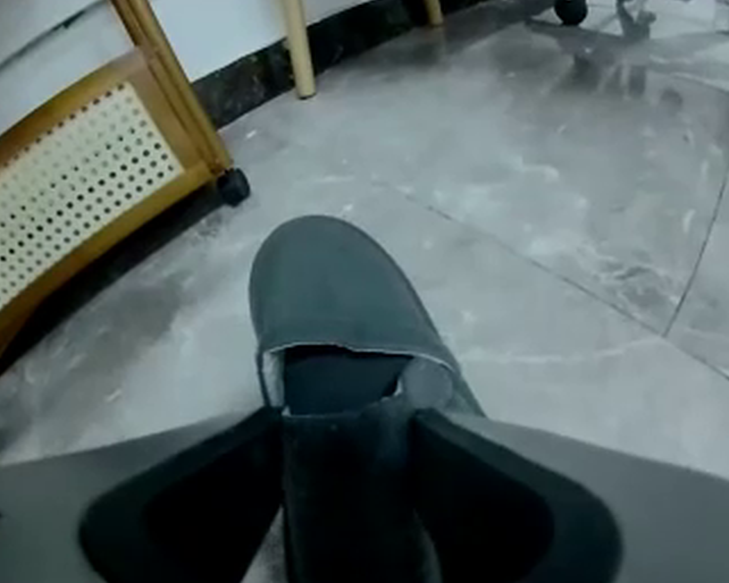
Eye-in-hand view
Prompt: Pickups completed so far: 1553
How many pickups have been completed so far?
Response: 1553 pickups

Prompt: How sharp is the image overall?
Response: Somewhat soft and blurry

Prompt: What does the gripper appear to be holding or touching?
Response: It appears to be gripping the open end of a shoe.

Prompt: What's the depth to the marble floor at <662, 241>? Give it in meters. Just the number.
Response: 0.196

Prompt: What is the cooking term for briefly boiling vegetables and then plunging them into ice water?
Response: Blanching

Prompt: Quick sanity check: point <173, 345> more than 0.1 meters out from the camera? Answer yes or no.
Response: yes

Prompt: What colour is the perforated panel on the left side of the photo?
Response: The perforated panel is cream.

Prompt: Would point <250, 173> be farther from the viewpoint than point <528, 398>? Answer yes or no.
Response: yes

